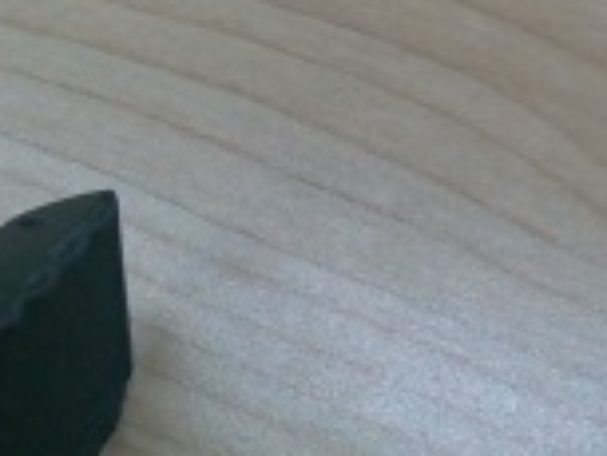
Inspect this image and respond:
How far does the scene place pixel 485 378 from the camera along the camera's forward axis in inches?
4.17

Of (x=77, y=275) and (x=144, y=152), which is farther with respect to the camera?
(x=144, y=152)

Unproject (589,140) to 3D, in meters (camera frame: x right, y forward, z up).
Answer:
(0.040, 0.118, 0.012)

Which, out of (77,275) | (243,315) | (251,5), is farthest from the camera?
(251,5)

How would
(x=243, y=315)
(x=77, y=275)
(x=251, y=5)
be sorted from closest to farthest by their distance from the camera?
(x=77, y=275) → (x=243, y=315) → (x=251, y=5)

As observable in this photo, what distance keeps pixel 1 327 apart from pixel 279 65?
0.228 ft

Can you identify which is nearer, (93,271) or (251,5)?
(93,271)

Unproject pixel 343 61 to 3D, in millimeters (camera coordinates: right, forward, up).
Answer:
(6, 127, 25)

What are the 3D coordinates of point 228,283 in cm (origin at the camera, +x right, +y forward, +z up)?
(-0.9, 11.4, -0.7)

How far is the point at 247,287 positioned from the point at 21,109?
4.4 centimetres

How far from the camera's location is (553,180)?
116mm

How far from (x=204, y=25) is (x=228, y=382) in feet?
0.180

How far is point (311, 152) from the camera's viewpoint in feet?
0.396

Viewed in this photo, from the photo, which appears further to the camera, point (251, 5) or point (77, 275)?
point (251, 5)

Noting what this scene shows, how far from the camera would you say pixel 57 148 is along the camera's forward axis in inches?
4.88

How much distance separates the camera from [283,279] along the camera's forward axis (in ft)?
0.372

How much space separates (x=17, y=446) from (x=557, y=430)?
0.205 ft

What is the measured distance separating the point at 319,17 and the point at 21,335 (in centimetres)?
7.6

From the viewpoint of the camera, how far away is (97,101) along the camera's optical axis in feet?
0.416

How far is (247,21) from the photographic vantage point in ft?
0.430

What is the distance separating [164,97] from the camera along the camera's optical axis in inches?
4.97

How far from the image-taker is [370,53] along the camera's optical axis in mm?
127
